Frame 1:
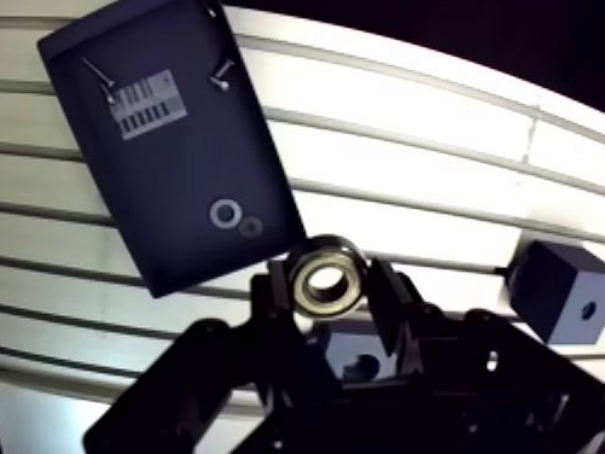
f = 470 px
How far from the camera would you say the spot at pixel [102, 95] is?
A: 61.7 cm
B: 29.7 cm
B

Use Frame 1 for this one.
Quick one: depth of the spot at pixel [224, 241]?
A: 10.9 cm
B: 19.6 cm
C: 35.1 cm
C

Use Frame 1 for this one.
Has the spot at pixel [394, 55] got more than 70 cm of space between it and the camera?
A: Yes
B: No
B

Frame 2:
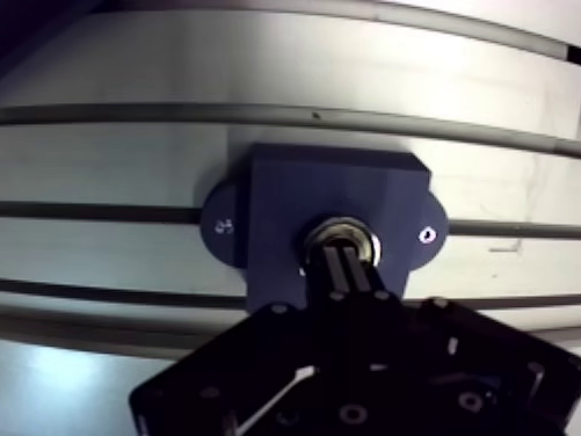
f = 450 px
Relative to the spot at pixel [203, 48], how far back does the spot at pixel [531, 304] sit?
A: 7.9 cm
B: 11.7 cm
A

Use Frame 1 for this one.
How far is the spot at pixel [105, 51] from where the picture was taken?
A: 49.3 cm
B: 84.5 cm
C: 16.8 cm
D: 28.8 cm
D

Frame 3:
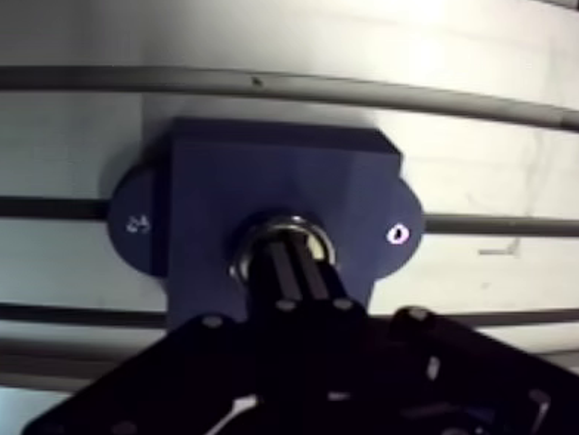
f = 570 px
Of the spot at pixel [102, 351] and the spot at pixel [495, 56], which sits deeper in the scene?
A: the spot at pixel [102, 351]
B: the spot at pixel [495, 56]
A

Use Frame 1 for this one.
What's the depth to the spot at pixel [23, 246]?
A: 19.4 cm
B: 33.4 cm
B

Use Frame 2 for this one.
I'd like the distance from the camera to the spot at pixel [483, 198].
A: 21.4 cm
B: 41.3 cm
A

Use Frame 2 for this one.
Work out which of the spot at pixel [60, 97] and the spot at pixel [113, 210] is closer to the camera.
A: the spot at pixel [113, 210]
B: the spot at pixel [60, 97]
B

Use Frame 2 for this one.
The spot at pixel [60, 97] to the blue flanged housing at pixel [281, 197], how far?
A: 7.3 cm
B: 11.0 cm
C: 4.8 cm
B

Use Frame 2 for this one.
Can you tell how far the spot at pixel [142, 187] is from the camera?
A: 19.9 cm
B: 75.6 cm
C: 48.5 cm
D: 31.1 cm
A

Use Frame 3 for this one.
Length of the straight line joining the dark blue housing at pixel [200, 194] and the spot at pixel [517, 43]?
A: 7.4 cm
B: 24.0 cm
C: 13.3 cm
C

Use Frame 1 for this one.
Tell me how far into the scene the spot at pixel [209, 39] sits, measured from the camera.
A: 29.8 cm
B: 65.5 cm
A

